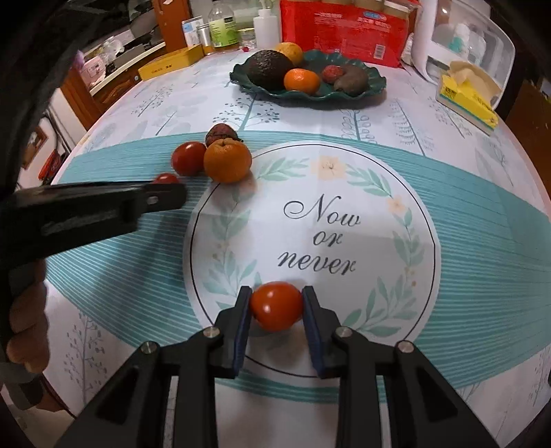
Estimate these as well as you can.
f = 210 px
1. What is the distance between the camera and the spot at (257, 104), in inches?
9.1
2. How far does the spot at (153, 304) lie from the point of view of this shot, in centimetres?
13.1
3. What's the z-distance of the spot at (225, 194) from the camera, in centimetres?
16.8
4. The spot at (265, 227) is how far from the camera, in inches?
6.0
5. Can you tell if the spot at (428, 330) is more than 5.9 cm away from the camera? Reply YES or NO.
YES
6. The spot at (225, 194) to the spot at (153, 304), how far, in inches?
4.1
